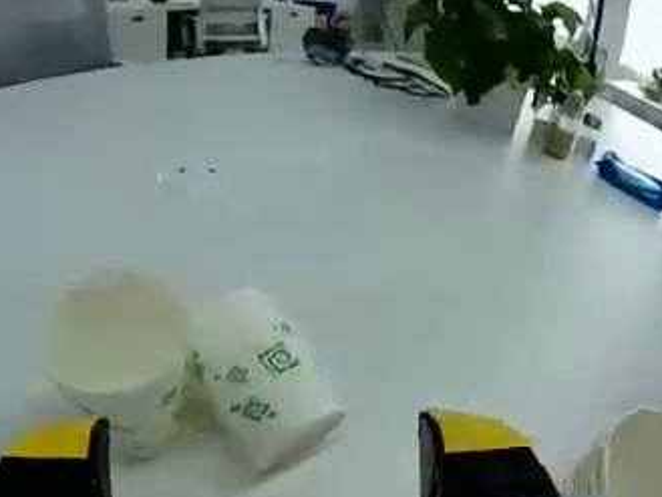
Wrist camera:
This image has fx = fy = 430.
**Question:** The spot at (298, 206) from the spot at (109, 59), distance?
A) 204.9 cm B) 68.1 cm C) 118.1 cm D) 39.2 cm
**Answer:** C

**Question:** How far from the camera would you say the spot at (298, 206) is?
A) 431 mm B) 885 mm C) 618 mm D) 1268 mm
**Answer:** A

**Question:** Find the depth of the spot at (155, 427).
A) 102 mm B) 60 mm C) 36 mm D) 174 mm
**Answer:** D

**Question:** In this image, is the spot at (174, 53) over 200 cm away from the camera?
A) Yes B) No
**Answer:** A

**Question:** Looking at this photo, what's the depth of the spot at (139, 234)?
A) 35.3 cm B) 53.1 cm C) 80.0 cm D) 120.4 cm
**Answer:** A

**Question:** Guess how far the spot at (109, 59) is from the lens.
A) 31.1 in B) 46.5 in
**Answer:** B

